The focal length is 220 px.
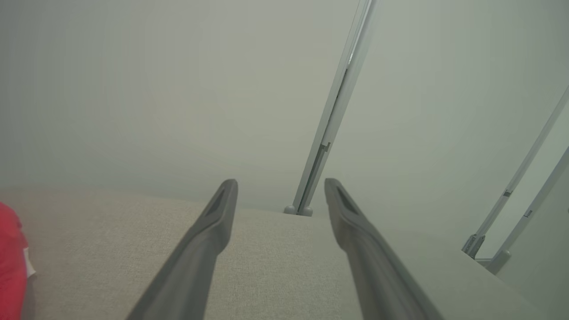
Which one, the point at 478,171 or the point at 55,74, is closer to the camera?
the point at 55,74

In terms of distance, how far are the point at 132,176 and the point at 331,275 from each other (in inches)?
23.64

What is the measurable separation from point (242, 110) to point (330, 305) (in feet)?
1.68

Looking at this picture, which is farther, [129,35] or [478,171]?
[478,171]

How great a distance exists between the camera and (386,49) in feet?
2.17

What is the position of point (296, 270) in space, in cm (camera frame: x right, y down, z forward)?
(2.0, 17.3, 31.8)

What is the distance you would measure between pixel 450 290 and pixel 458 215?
0.75 meters

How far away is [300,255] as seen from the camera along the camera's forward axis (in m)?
0.35

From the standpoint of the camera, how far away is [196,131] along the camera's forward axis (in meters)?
0.62

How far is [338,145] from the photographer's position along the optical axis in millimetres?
747

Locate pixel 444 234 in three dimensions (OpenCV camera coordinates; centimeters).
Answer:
(74.1, 37.7, 97.8)

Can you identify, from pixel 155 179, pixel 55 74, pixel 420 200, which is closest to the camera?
pixel 55 74

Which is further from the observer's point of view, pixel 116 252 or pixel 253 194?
pixel 253 194

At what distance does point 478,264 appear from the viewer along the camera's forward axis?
0.52 m

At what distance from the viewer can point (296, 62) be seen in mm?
620

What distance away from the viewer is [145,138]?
1.953 feet

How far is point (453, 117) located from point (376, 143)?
314mm

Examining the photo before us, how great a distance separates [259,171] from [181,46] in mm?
413

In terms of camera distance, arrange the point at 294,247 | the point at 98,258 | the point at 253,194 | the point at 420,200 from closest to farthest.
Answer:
the point at 98,258 < the point at 294,247 < the point at 253,194 < the point at 420,200

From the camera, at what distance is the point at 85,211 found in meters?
0.33

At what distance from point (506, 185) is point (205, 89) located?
132.4cm

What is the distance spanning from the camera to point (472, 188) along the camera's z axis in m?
0.91

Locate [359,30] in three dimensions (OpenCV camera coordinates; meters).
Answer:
(0.220, -0.353, 0.623)
